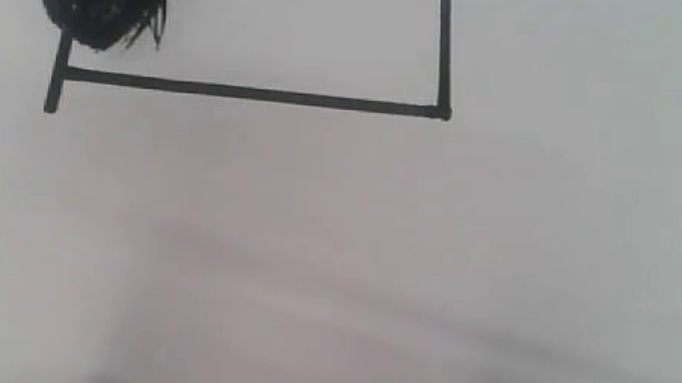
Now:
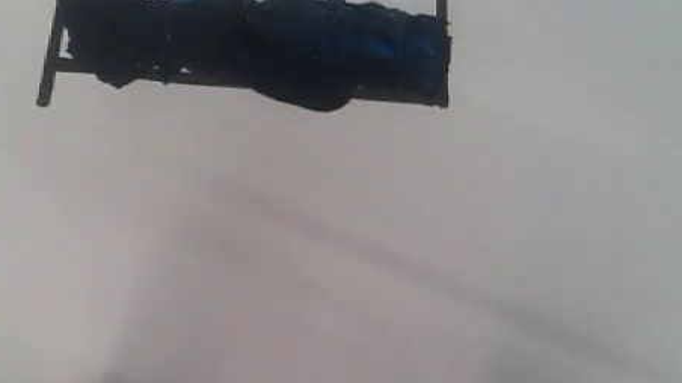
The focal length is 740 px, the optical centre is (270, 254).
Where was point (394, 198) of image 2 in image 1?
[254, 217]
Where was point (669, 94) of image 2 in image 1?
[502, 83]
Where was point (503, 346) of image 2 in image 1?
[371, 345]
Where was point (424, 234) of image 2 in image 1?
[286, 248]
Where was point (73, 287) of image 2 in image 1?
out of view
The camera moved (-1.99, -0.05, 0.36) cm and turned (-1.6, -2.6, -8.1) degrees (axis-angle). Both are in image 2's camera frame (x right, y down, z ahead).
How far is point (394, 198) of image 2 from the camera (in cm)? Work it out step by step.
Same point in image 1: (254, 217)
Lens distortion: small
Corrected for the turn = (254, 217) rotated by (1.6, 2.6, 8.1) degrees = (294, 197)
Shift in x = 294 − 394 = -100 px
Pixels from centre = 294 − 270 = 24 px
Depth = (focal length × move right − pixels from centre × move ahead) ÷ shift = (740 × (-1.99) − 24 × 0.36) ÷ (-100) = (-1472.6 − 8.64) ÷ (-100) = -1481.24 ÷ (-100) = 14.8 cm
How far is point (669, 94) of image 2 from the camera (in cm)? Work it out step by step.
Same point in image 1: (502, 83)
Lens distortion: small
Corrected for the turn = (502, 83) rotated by (1.6, 2.6, 8.1) degrees = (565, 96)
Shift in x = 565 − 669 = -104 px
Pixels from centre = 565 − 270 = 295 px
Depth = (focal length × move right − pixels from centre × move ahead) ÷ shift = (740 × (-1.99) − 295 × 0.36) ÷ (-104) = (-1472.6 − 106.2) ÷ (-104) = -1578.8 ÷ (-104) = 15.2 cm
